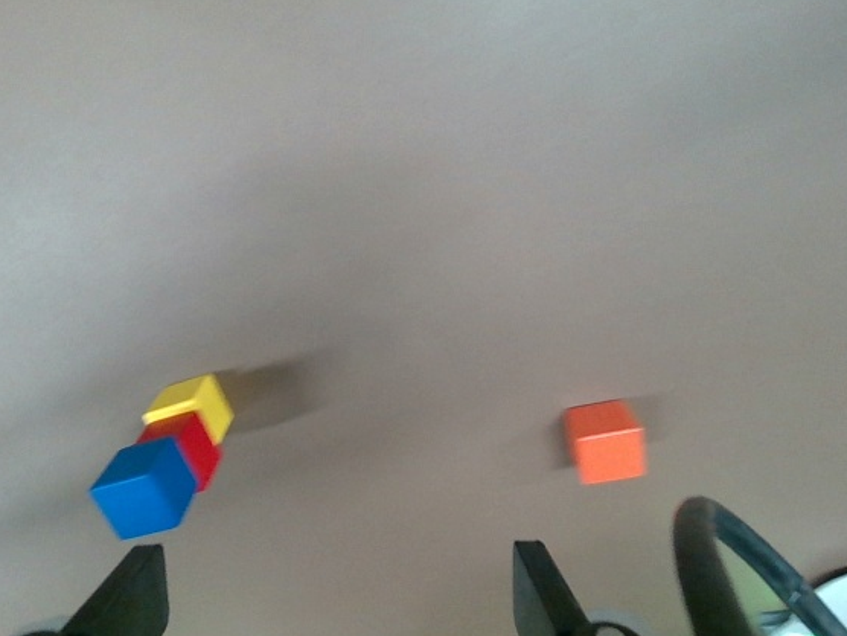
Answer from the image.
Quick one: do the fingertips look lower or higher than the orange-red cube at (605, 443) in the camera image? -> lower
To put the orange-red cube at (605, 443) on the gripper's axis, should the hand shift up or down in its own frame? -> down
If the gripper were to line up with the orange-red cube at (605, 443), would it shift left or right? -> right
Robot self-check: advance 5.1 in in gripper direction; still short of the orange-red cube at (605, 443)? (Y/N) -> Y
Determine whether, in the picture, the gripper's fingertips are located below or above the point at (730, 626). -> above
